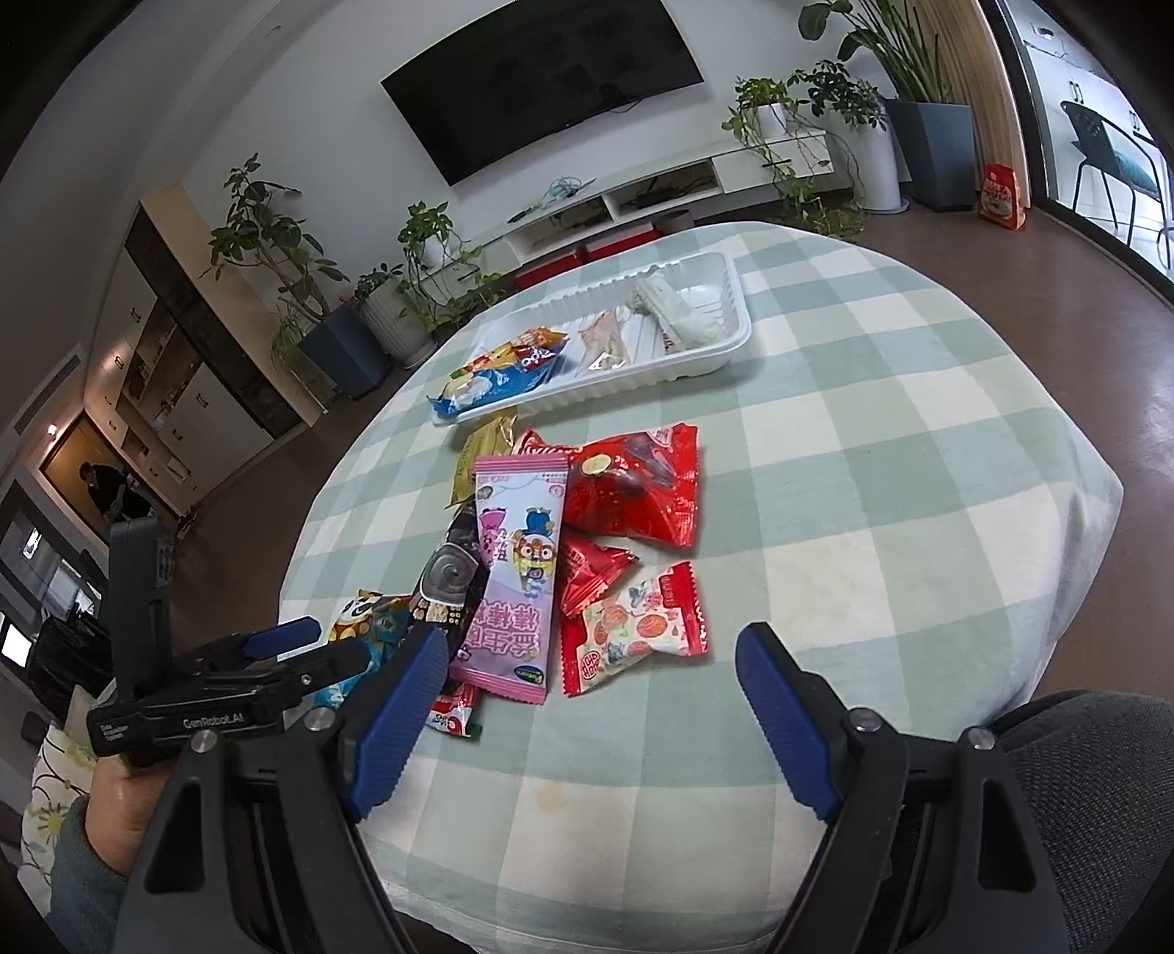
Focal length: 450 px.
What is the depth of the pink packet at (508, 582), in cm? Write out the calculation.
True size ≈ 11.8 cm
Edges: (498, 695), (521, 454)
Size in pixels = √((521 − 498)² + (695 − 454)²) = 242 px
Distance from the camera = focal length × true size ÷ size in pixels = 450 × 11.8 ÷ 242 = 21.9 cm
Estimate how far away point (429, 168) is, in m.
1.701
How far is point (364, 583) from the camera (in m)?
0.313
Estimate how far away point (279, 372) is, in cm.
246.0
